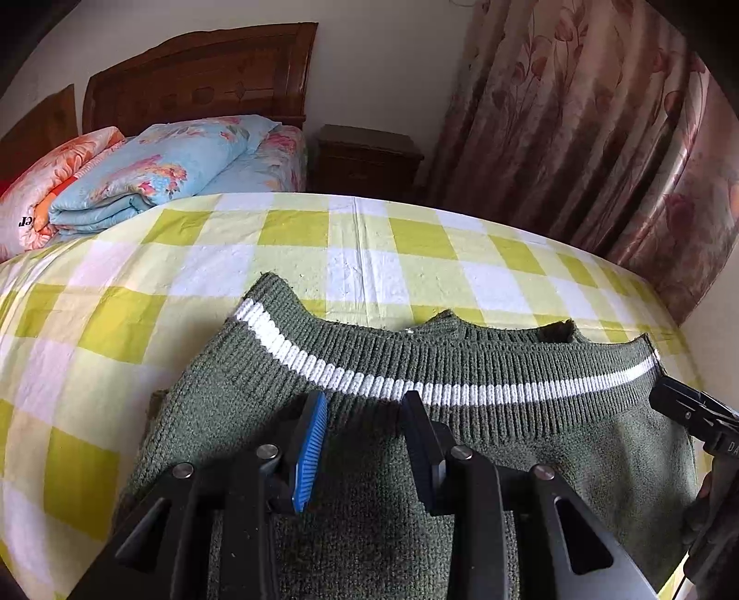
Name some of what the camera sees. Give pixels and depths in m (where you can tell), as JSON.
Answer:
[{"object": "bench", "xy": [323, 259], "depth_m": 0.206}, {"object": "dark nightstand", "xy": [369, 162], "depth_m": 1.115}, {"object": "floral curtain", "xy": [600, 139]}, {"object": "bed", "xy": [249, 171], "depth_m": 0.725}]

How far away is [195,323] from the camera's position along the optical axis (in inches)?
6.03

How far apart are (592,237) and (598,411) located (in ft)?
1.674

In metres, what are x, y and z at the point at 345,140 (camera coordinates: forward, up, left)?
(1.072, 0.802, 0.083)

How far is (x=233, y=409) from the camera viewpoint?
98mm

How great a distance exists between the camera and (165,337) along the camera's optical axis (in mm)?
143

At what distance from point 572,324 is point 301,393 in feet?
0.617

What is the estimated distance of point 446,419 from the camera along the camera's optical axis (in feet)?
0.404

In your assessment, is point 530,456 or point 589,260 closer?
point 530,456

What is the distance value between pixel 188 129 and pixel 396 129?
107.3cm

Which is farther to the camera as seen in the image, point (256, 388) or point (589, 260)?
point (589, 260)

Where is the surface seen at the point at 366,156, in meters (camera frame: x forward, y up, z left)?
(1.094, 0.725, -0.009)

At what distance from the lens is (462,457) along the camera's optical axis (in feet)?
0.241

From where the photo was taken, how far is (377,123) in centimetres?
124.0

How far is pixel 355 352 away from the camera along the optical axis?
5.23 inches

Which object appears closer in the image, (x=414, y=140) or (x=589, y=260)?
(x=589, y=260)

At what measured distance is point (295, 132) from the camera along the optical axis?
105.1 cm
